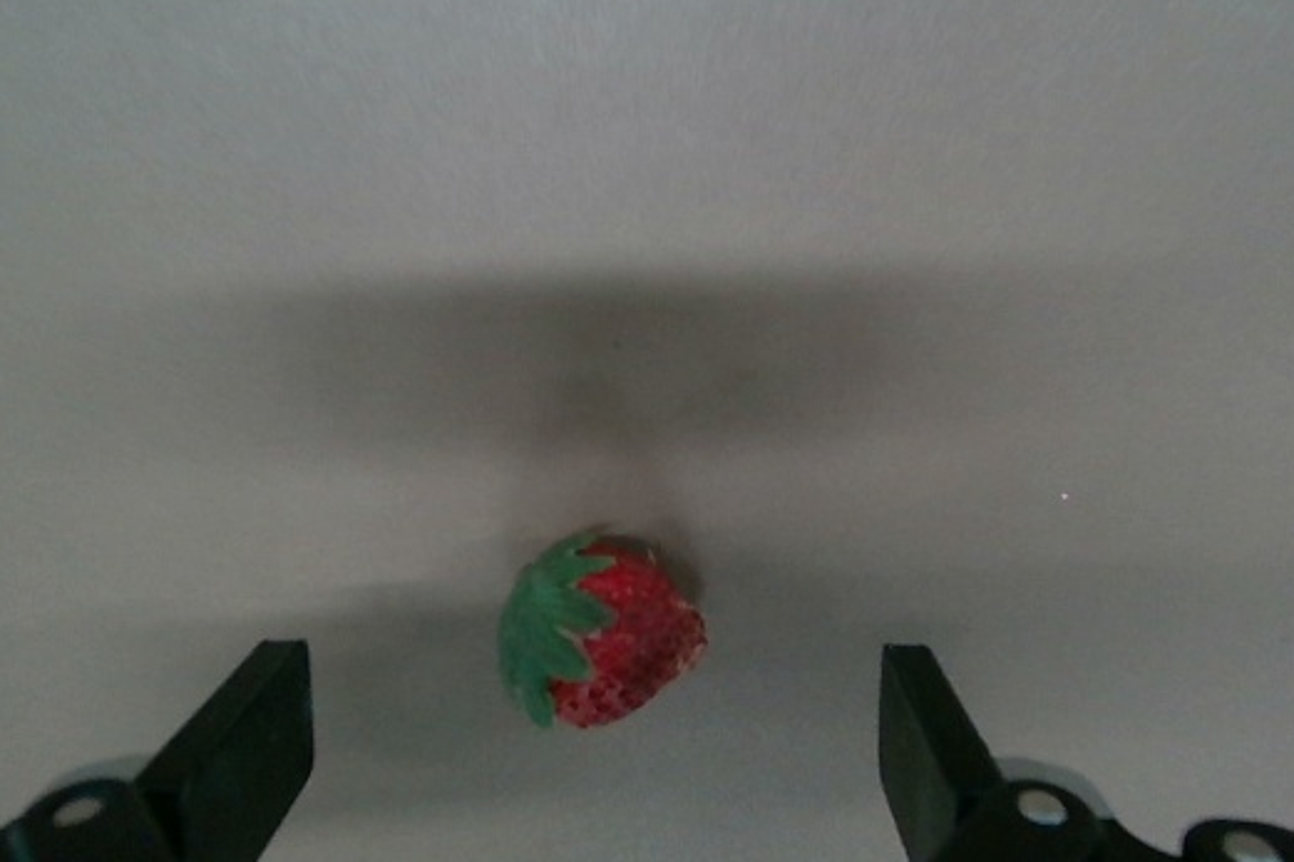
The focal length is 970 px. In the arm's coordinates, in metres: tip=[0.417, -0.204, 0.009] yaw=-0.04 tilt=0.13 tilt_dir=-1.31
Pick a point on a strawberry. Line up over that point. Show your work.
Strawberry: at (602, 634)
Going straight down, the gripper lands at: (598, 665)
Gap right in the image ~ 0.001 m
Gap up in the image ~ 0.009 m
Image right, in the arm's axes = (cos(yaw), sin(yaw)) = (cos(-0.04), sin(-0.04)) = (0.999, -0.040)
Image up, in the arm's axes = (-sin(yaw), cos(yaw)) = (0.040, 0.999)
Move = gap right * image right + gap up * image up = 0.001 * (0.999, -0.040) + 0.009 * (0.040, 0.999) = (0.001, 0.009) m
Goal = tip + move = (0.417, -0.204) + (0.001, 0.009) = (0.418, -0.195) m
Distance to move = sqrt(0.001**2 + 0.009**2) = 0.009 m
Lined up before the move (within 0.02 m)? 0.009 < 0.02, so yes
